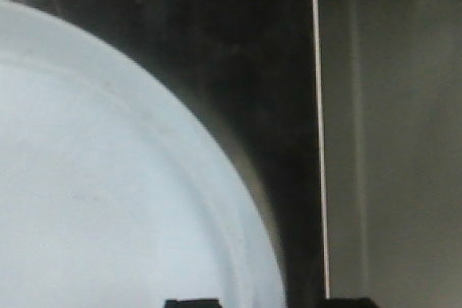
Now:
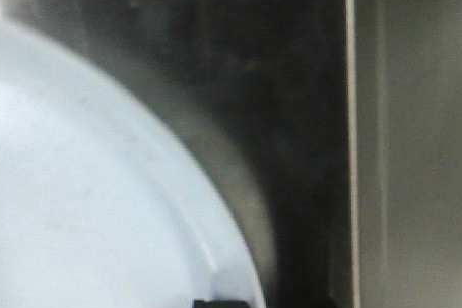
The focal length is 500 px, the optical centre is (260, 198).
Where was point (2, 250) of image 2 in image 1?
[19, 211]
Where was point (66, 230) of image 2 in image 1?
[76, 191]
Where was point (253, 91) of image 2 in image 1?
[236, 71]
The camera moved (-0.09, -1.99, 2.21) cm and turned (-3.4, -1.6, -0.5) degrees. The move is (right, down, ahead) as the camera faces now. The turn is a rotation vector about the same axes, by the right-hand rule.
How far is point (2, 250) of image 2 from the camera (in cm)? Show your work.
Same point in image 1: (19, 211)
Lens distortion: small
Without the rotation = (19, 211) rotated by (3.4, 1.6, 0.5) degrees = (36, 179)
Parallax in y = 179 - 250 = -71 px
Pixels from centre = 179 - 198 = -19 px
Depth = (focal length * move down - pixels from centre * move ahead) / parallax = (500 * (-1.99) - (-19) * 2.21) / (-71) = (-995 - (-41.99)) / (-71) = -953.01 / (-71) = 13.4 cm
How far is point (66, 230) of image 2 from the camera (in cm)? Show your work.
Same point in image 1: (76, 191)
Lens distortion: small
Without the rotation = (76, 191) rotated by (3.4, 1.6, 0.5) degrees = (91, 160)
Parallax in y = 160 - 230 = -70 px
Pixels from centre = 160 - 198 = -38 px
Depth = (focal length * move down - pixels from centre * move ahead) / parallax = (500 * (-1.99) - (-38) * 2.21) / (-70) = (-995 - (-83.98)) / (-70) = -911.02 / (-70) = 13.0 cm
